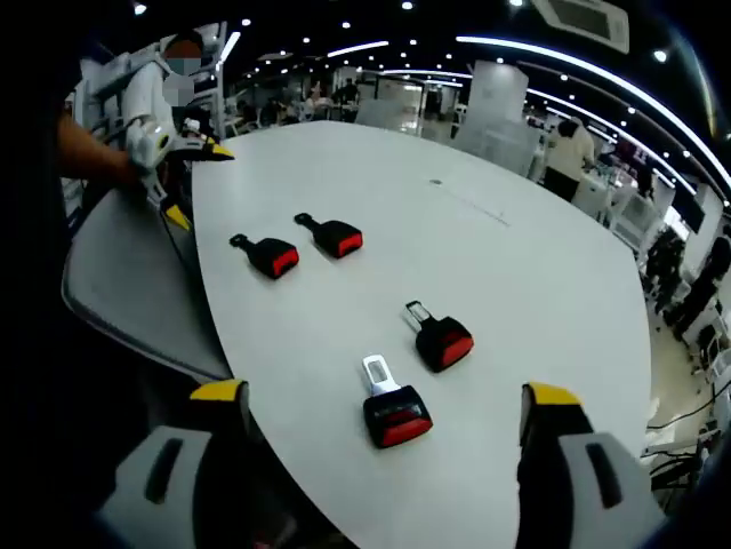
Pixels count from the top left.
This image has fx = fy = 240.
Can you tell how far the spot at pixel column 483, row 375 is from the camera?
223 millimeters
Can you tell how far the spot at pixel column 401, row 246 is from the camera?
378 millimeters
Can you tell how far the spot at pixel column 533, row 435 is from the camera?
61 millimeters
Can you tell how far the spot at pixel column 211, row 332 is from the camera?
248 millimeters
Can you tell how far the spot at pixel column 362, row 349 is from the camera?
243 millimeters
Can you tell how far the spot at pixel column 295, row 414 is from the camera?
185 millimeters
